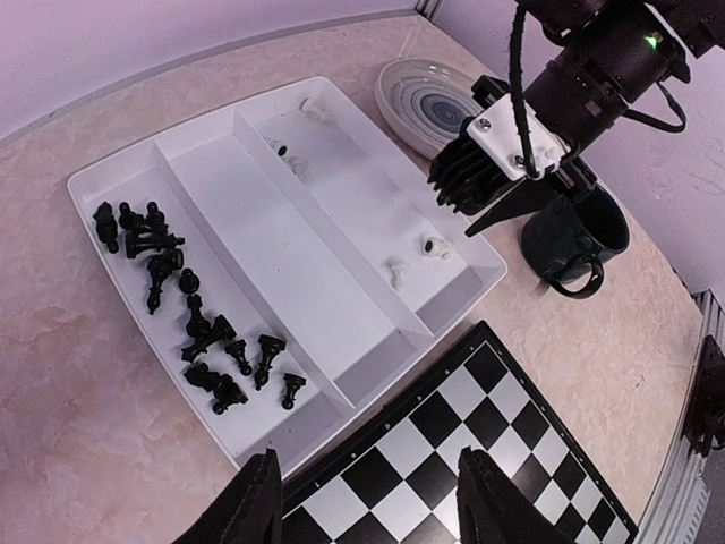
**Question:** At what distance from the camera does pixel <585, 377> appear in millimeters? Format: JSON
**Answer:** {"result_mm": 351}

**Question:** Looking at this photo, what's the depth of pixel <138, 349> in millimeters? Format: JSON
**Answer:** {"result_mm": 244}

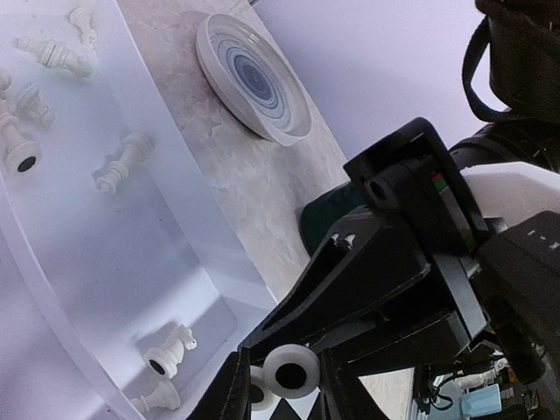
**Question:** At what distance from the camera does the white tray at <175, 262> appear in millimeters? Format: JSON
**Answer:** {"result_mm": 172}

**Question:** Looking at this photo, what's the depth of pixel <488, 160> in millimeters? Format: JSON
**Answer:** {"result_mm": 108}

